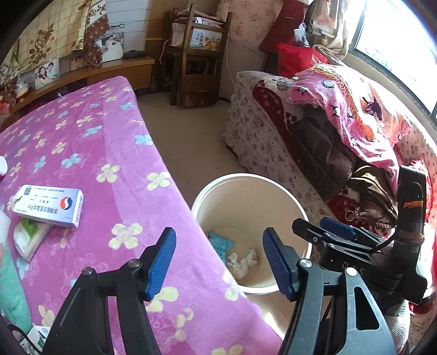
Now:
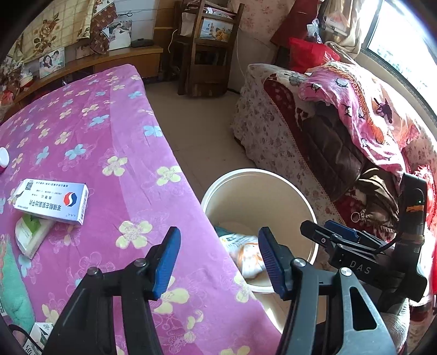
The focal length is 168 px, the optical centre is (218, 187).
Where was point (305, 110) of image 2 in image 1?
[293, 114]
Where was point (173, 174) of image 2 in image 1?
[162, 179]
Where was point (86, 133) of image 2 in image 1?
[81, 143]
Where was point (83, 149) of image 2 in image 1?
[78, 158]
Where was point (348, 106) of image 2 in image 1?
[336, 107]
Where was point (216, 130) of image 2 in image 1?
[209, 139]
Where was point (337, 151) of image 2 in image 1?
[327, 152]
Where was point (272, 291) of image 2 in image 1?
[268, 293]
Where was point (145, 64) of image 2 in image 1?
[137, 75]
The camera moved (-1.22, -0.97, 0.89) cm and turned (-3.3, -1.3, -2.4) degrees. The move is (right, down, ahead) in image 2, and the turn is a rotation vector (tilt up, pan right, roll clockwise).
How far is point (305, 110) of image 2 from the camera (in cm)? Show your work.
In image 1: (293, 114)
Lens distortion: too large to triangulate
Depth by eye ~ 49.9 cm
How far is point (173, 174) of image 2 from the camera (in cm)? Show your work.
In image 1: (162, 179)
Lens distortion: small
With the camera's turn undone = (162, 179) rotated by (3.3, 1.3, 2.4) degrees = (167, 167)
Shift in y = 167 - 174 = -7 px, too small to triangulate
Depth by eye ~ 22.1 cm
